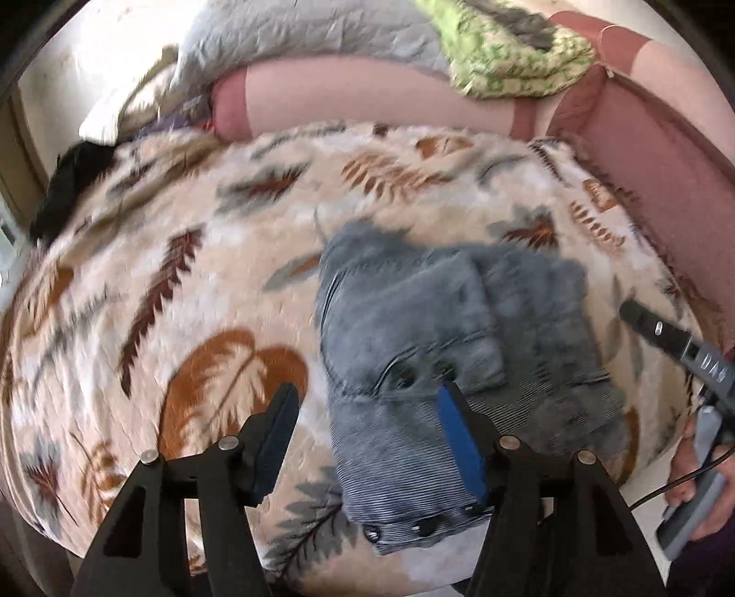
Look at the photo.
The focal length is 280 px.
**Question:** Find the distance between the folded pants at (432, 368) and the camera. Use centimeters. Answer in JSON.
**Answer:** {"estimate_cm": 17.1}

**Question:** Say the depth of the surface at (473, 452). Use centimeters. Answer in JSON.
**Answer:** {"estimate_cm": 7.3}

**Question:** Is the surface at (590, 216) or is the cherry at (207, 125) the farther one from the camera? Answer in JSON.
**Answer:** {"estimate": null}

**Question:** Give a pixel on the leaf-patterned blanket, and its distance along the optical axis in centimeters. Answer in JSON.
**Answer:** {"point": [193, 275], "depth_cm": 26.2}

